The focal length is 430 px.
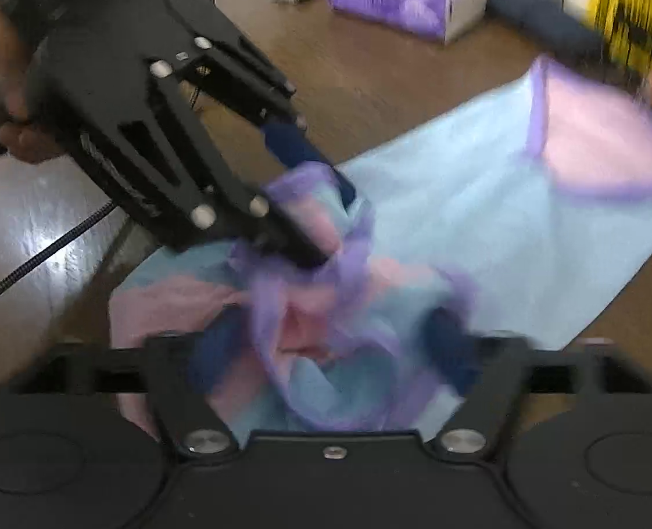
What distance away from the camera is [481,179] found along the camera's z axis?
0.742ft

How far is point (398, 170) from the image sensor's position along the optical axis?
0.236 m

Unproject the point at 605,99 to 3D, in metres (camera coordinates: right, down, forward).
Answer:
(0.215, -0.121, 0.263)

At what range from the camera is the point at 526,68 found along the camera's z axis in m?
0.302

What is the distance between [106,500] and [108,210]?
0.227m

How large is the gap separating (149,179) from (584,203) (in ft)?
0.723

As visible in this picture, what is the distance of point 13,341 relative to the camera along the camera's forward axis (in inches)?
7.38

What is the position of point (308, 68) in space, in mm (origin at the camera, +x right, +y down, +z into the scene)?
(-14, -152, 312)

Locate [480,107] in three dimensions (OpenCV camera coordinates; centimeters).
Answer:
(10.5, -10.5, 26.6)

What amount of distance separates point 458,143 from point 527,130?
0.052m

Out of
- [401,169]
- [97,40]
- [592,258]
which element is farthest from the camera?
[401,169]

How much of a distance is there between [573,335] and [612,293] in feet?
0.114

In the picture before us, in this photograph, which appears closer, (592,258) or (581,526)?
(581,526)

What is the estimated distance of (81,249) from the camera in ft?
0.720

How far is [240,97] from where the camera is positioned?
0.666 feet

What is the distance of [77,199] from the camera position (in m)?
0.244

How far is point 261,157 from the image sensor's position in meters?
0.256

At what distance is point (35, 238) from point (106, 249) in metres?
0.060

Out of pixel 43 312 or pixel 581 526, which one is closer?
pixel 581 526

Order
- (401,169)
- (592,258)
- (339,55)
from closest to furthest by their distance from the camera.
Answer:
(592,258), (401,169), (339,55)

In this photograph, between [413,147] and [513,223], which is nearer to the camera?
[513,223]

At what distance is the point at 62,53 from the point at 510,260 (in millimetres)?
210

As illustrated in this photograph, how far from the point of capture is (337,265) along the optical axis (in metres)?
0.169
